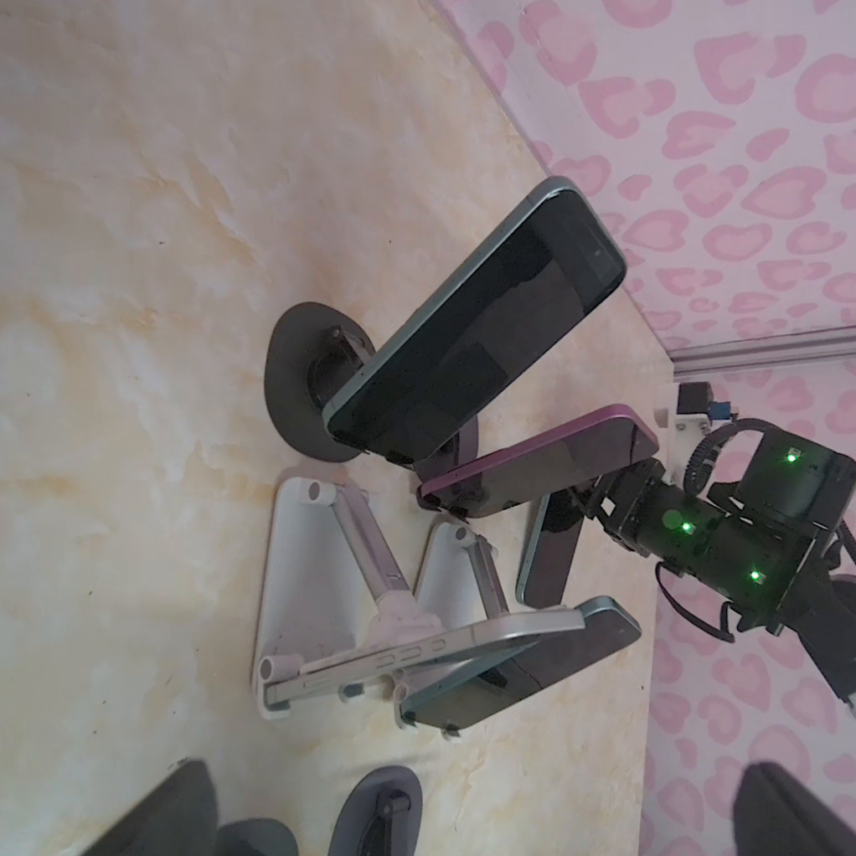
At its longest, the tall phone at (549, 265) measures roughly 14.5 cm.
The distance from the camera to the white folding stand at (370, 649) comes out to 23.7 cm.
